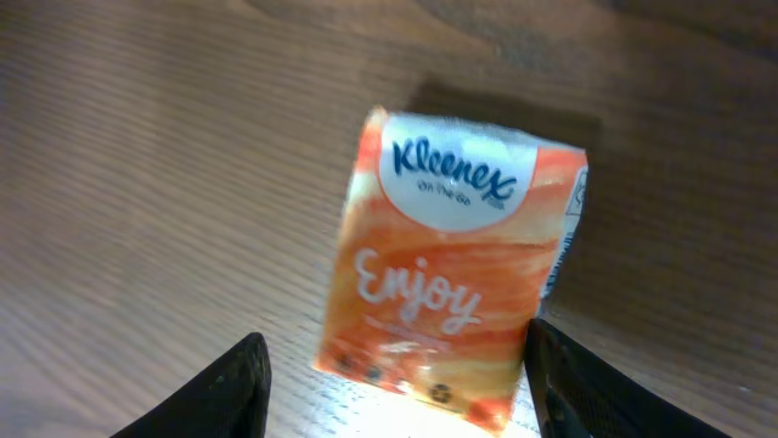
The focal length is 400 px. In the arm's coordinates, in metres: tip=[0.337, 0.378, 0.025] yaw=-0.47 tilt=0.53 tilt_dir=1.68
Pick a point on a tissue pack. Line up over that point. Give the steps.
Tissue pack: pixel (456, 280)
Going straight down, the gripper lands at: (385, 361)
Error right in the picture: about 0.017 m
Error up in the picture: about 0.021 m
Picture right, in the arm's axes = (cos(yaw), sin(yaw)) = (cos(-0.47), sin(-0.47)) = (0.892, -0.453)
Picture up, in the arm's axes = (-sin(yaw), cos(yaw)) = (0.453, 0.892)
Move = error right * picture right + error up * picture up = 0.017 * (0.892, -0.453) + 0.021 * (0.453, 0.892) = (0.025, 0.011) m
Goal = tip + move = (0.337, 0.378) + (0.025, 0.011) = (0.362, 0.389) m
Distance to move = sqrt(0.025^2 + 0.011^2) = 0.027 m
Lined up to begin with (within 0.02 m)? 0.027 >= 0.02, so no
